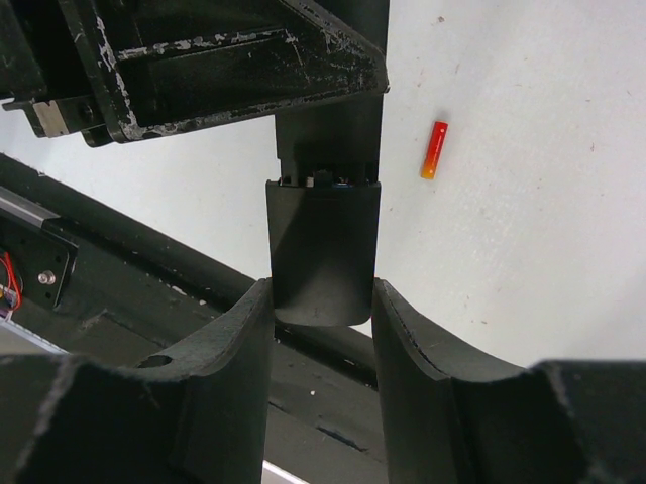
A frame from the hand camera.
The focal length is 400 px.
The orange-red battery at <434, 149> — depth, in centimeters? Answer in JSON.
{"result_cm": 29.8}
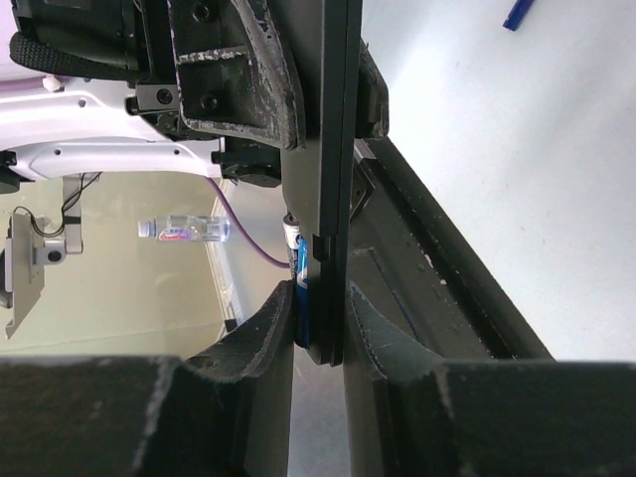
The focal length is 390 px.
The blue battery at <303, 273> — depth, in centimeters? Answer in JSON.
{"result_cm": 12.7}
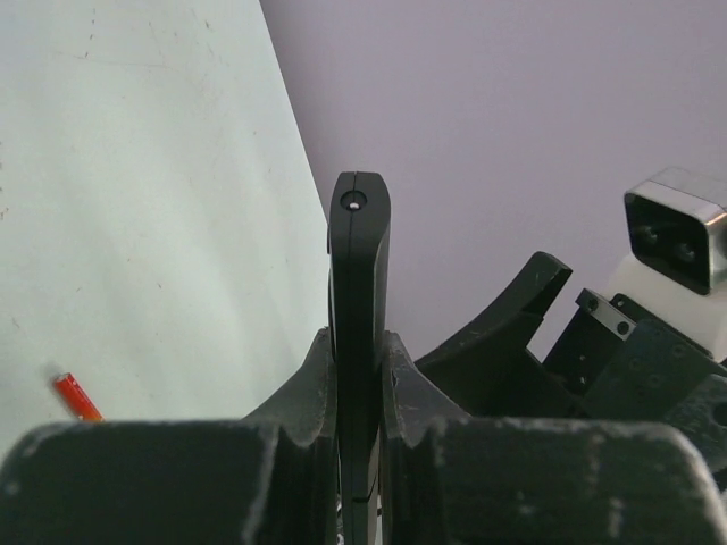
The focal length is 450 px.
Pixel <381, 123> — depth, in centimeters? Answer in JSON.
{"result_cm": 71.8}
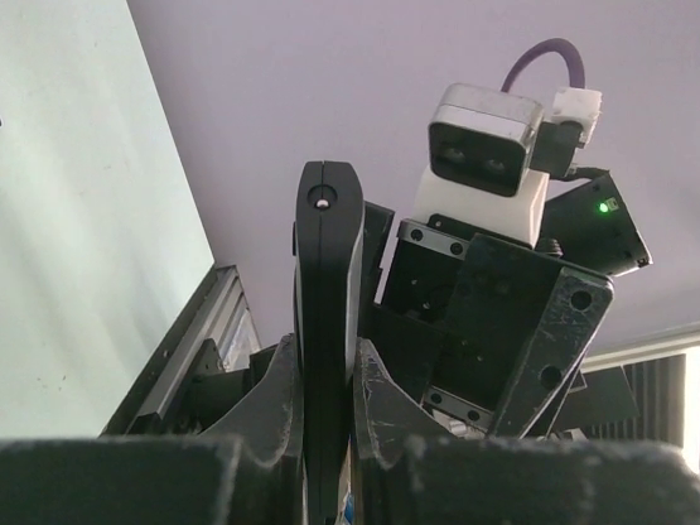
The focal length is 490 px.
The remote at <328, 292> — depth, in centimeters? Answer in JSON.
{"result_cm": 9.4}
